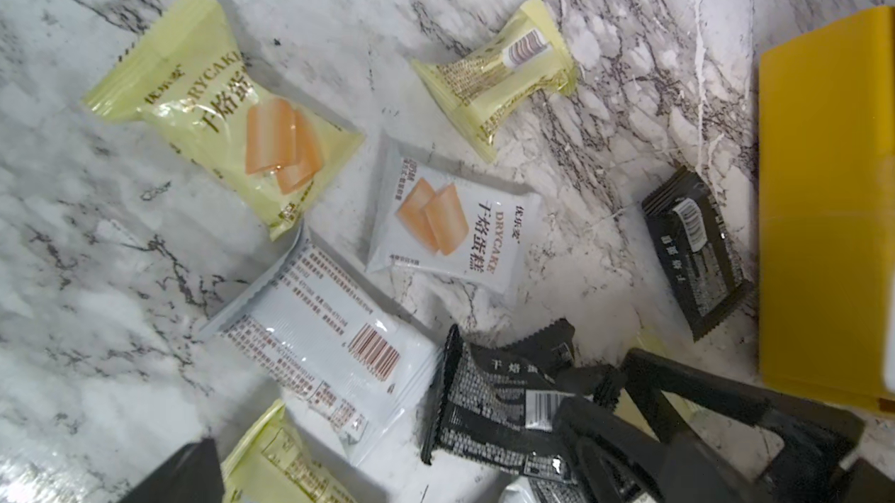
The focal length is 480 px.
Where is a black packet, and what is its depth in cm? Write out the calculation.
Position in the image: (697, 253)
Edge pixels: (661, 266), (727, 236)
Span in pixels = √((727 − 661)² + (266 − 236)²) = 72 px
Physical span ≈ 3.8 cm
Distance from the camera = focal length × physical span ÷ span in pixels = 480 × 3.8 ÷ 72 = 25.3 cm
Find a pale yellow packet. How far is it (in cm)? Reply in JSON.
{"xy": [182, 86], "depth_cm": 15.5}
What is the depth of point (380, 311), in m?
0.19
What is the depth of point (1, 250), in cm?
15.4
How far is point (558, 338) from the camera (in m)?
0.23
